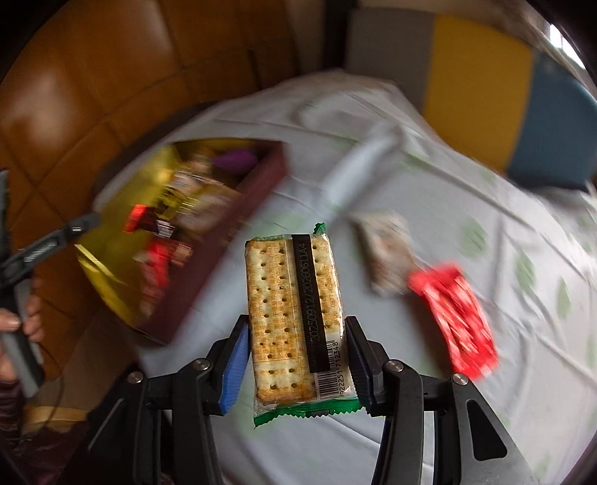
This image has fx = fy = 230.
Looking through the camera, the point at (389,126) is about 35.1 centimetres away.
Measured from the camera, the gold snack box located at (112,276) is 25.7 centimetres away.
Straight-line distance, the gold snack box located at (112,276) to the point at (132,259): 4.5 centimetres.
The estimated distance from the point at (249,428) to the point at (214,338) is 8.7 centimetres.
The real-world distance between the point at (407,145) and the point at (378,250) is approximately 22.2 centimetres.
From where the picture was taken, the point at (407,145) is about 29.9 centimetres away.
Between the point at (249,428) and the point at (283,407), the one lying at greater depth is the point at (249,428).
